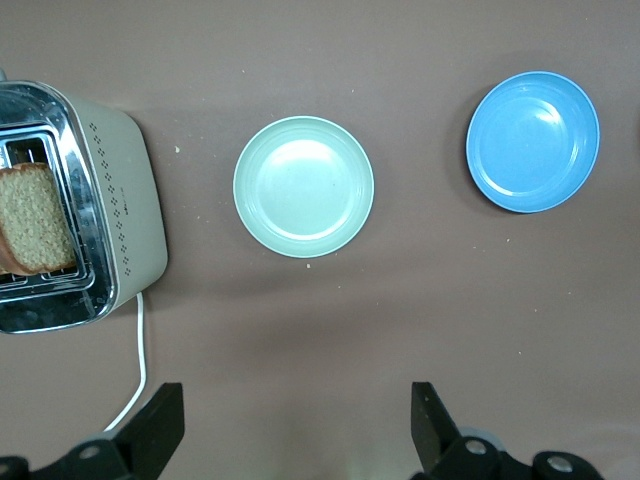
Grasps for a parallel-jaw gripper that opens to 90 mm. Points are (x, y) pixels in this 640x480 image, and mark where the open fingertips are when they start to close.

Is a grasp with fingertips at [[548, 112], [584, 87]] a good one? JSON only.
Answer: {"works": true}

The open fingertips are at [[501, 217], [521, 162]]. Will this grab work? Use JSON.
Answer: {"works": true}

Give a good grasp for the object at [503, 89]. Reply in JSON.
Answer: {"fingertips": [[506, 218], [529, 164]]}

